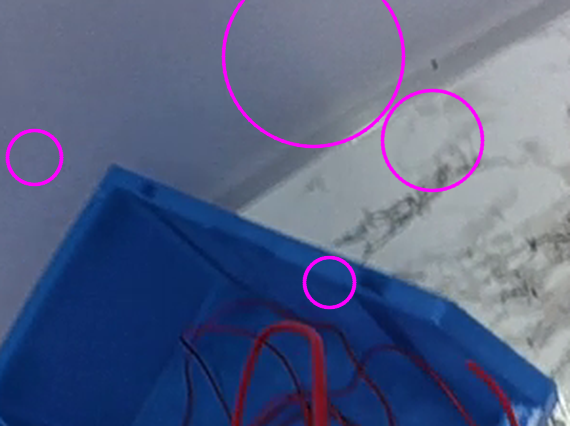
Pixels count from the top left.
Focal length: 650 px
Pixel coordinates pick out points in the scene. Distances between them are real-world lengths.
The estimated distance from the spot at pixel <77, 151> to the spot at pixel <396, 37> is 219 mm.
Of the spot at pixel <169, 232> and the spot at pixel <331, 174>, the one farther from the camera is the spot at pixel <331, 174>.
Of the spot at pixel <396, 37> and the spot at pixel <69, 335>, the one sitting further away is the spot at pixel <396, 37>.
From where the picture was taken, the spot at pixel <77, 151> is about 395 mm away.
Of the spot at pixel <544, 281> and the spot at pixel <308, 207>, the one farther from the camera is the spot at pixel <308, 207>.
